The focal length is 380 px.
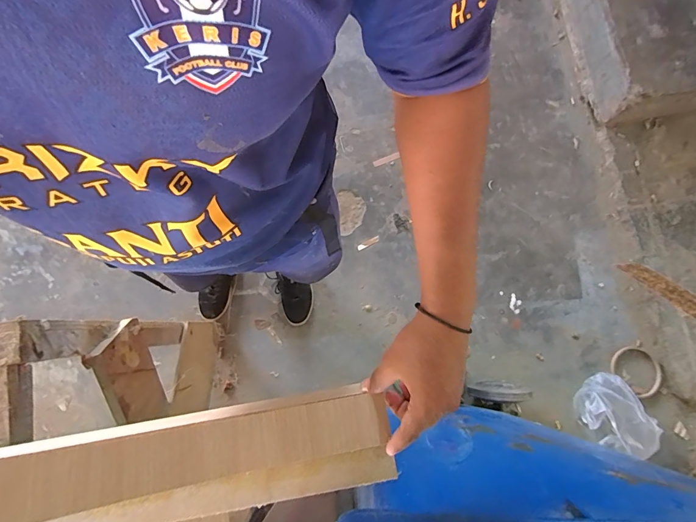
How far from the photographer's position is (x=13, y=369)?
0.482 meters

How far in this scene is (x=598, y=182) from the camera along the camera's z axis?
4.435 ft

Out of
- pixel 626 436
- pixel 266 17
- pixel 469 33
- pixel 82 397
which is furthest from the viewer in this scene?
pixel 82 397

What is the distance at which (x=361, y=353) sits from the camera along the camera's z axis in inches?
49.19

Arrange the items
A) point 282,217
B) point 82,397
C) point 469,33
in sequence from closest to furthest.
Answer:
1. point 469,33
2. point 282,217
3. point 82,397

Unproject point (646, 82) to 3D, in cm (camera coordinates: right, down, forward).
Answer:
(92.1, -55.2, 116.9)

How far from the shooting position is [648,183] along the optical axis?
1288 mm

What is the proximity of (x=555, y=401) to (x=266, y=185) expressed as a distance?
126.8cm

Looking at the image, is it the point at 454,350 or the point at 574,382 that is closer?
the point at 454,350

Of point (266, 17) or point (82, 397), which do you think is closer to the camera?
point (266, 17)

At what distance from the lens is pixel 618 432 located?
109.9 centimetres

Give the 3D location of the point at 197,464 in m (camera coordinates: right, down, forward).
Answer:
(-0.139, 0.188, 0.350)

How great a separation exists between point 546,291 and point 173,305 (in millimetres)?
1254

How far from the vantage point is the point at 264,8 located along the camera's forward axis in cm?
17.1

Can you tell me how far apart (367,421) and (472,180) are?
0.254m

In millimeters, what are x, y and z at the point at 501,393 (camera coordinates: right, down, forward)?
(438, 376, 1078)

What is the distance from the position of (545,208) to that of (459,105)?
46.97 inches

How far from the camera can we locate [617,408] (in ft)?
3.678

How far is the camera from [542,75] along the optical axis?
1.431 meters

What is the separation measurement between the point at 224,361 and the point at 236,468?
0.958 meters

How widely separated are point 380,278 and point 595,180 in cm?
85.1

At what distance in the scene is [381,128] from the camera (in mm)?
1402

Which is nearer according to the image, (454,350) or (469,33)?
(469,33)
